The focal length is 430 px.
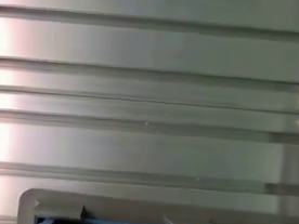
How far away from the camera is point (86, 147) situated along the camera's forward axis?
32.1 centimetres

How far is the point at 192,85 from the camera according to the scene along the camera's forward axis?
13.22 inches

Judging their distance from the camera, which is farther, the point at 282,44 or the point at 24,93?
the point at 282,44

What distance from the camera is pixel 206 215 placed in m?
0.32

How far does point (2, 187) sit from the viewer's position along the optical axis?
0.31m

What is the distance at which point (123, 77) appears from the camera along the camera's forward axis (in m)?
0.33

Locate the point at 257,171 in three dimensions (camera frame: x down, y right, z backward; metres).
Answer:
(0.046, 0.082, -0.335)

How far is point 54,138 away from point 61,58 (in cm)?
6.1

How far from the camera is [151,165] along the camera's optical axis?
1.069 feet

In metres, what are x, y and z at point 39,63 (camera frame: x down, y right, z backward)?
(-0.037, -0.084, -0.325)

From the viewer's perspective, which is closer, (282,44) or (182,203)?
(182,203)

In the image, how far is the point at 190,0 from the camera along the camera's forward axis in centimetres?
34.3

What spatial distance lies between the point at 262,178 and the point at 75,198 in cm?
14.4

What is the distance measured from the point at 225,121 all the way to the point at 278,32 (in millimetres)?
82

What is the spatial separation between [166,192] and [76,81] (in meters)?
0.11

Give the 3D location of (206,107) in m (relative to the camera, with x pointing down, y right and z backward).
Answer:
(-0.003, 0.043, -0.335)

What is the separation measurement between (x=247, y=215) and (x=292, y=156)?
2.30 inches

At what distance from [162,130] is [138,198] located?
5.5 cm

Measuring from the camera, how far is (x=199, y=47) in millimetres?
339

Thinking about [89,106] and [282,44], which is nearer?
[89,106]

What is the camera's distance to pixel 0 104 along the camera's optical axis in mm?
318
